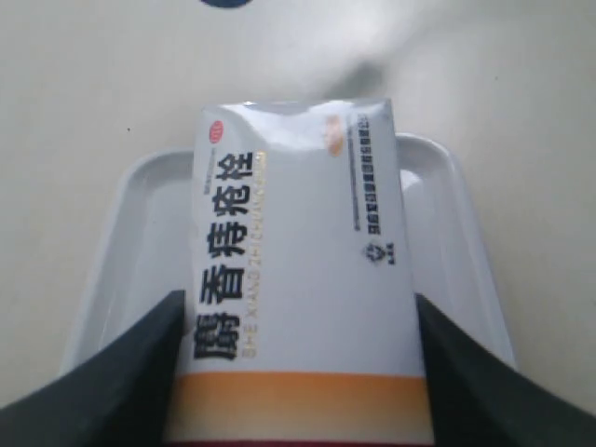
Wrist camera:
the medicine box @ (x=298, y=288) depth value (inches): 3.9
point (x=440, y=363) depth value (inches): 3.5
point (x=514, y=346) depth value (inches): 7.9
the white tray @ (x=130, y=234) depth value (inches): 10.1
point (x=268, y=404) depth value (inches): 3.4
